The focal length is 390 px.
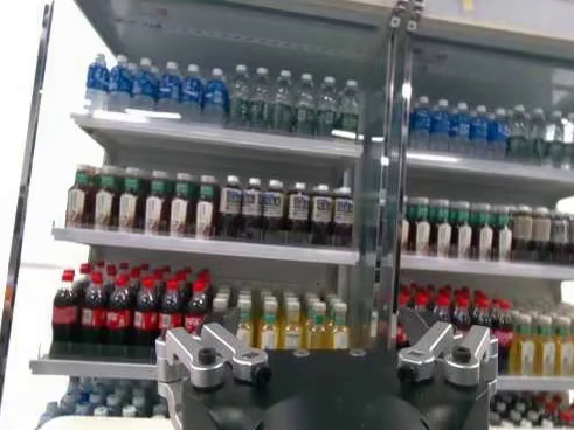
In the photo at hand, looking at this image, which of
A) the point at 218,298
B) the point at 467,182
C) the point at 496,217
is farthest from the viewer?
the point at 467,182

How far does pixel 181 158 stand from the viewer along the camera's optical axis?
1439 mm

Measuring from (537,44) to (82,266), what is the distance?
5.378ft

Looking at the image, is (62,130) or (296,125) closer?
(296,125)

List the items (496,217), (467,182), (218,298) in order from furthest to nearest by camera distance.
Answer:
(467,182) > (496,217) > (218,298)

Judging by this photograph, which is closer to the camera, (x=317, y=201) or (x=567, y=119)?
(x=317, y=201)

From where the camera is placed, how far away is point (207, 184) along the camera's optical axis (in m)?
1.18

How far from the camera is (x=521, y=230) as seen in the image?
1.28 metres

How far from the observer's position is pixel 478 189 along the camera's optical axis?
1571mm

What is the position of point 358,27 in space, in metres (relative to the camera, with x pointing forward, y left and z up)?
(1.194, -0.222, 0.581)

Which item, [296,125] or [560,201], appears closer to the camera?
[296,125]

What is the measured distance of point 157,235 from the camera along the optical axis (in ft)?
3.70

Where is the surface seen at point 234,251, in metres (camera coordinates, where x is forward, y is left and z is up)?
(1.114, 0.150, -0.106)

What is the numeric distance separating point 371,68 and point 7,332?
4.144ft

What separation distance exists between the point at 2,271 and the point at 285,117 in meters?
1.37

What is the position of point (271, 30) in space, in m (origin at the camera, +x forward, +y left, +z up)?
(1.244, 0.048, 0.589)

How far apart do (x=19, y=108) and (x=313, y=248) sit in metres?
1.49

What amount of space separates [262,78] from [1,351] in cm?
104.0

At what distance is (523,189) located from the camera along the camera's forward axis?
156.0 centimetres

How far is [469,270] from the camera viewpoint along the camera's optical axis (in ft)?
3.97

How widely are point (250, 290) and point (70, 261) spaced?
0.78m

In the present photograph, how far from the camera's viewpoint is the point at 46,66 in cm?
104.8

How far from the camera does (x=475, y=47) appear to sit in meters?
1.33
